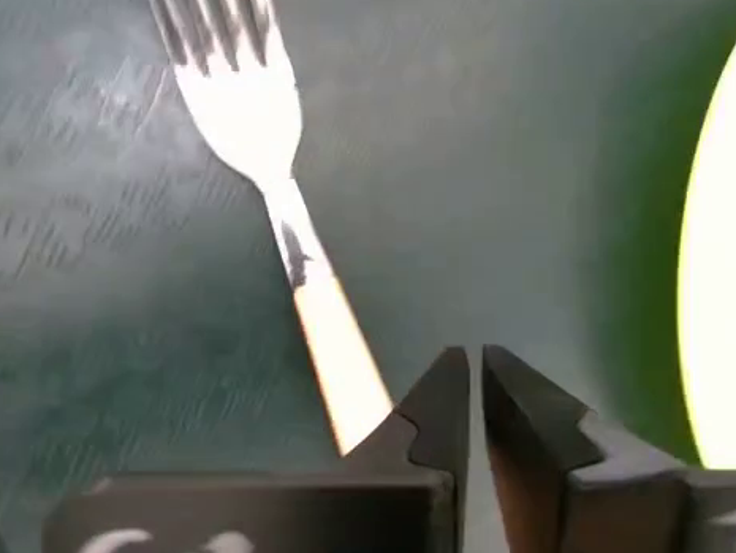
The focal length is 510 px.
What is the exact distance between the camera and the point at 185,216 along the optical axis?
0.12 m

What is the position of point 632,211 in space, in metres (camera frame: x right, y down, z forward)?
(0.084, -0.021, 0.155)

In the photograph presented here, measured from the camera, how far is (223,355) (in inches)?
4.78

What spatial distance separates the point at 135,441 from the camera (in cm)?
11.7

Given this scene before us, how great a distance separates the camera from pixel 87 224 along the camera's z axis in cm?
11.3

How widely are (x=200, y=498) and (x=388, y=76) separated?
0.12 m

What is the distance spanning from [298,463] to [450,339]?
50mm

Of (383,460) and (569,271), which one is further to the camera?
(569,271)

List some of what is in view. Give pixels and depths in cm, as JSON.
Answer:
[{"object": "fork", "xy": [271, 163], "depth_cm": 12.2}]

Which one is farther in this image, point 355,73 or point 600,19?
point 600,19

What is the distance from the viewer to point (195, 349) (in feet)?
0.39

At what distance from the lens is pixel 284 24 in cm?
12.2

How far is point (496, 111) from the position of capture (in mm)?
140

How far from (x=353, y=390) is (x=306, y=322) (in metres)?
0.02

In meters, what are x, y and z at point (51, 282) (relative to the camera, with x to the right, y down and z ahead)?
(-0.064, 0.001, 0.112)

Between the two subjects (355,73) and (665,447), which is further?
(665,447)

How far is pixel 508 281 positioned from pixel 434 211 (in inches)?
1.18

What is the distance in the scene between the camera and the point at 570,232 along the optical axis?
0.15 m
